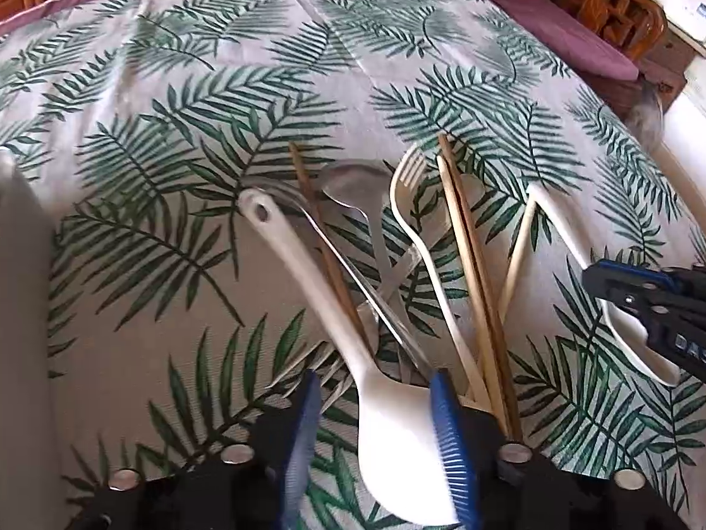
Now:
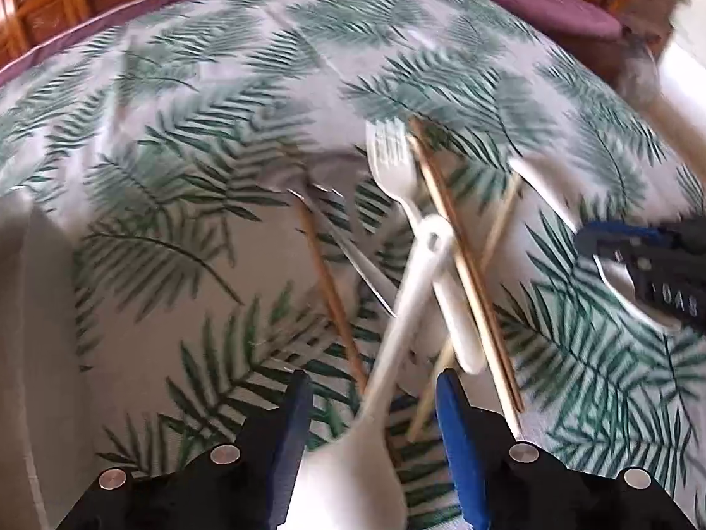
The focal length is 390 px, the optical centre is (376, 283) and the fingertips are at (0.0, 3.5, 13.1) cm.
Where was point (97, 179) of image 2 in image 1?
[91, 151]
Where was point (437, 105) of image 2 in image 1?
[468, 128]
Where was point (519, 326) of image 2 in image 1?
[540, 382]
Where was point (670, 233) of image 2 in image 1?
[683, 281]
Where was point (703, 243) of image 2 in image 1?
out of view
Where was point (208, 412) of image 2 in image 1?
[196, 448]
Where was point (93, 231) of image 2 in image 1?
[78, 210]
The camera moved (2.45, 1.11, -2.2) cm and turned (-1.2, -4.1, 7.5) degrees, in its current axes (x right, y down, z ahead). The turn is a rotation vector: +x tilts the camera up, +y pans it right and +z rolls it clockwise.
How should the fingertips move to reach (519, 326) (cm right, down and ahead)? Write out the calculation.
Match in image 1: (540, 382)
Lens distortion: too large to triangulate
Depth: about 19.2 cm
Right of the camera: about 7.4 cm
Down from the camera: about 2.2 cm
From the fingertips = (right, down, depth) - fingertips = (7.4, 2.2, 19.2) - (0.0, 3.5, 13.1) = (7.4, -1.3, 6.1) cm
Is that point where the fingertips would close? no
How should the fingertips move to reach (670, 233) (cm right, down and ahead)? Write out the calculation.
Match in image 1: (683, 281)
Lens distortion: too large to triangulate
Depth: about 17.5 cm
Right of the camera: about 16.8 cm
Down from the camera: about -2.9 cm
From the fingertips = (right, down, depth) - fingertips = (16.8, -2.9, 17.5) - (0.0, 3.5, 13.1) = (16.8, -6.4, 4.4) cm
Is that point where the fingertips would close? no
